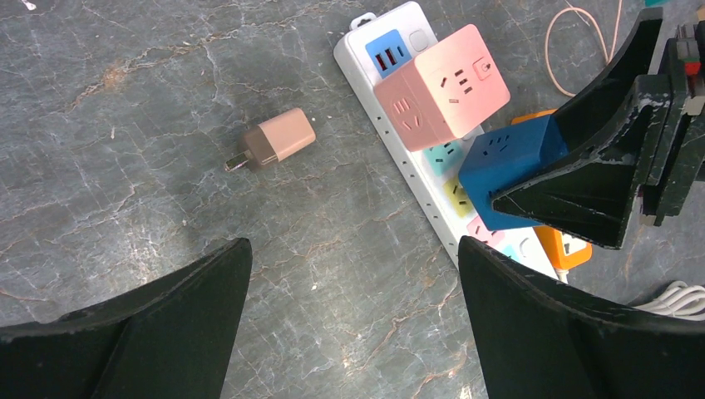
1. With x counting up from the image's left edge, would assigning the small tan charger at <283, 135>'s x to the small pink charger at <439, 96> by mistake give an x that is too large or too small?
Too small.
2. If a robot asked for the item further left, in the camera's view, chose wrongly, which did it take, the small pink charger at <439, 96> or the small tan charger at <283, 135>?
The small pink charger.
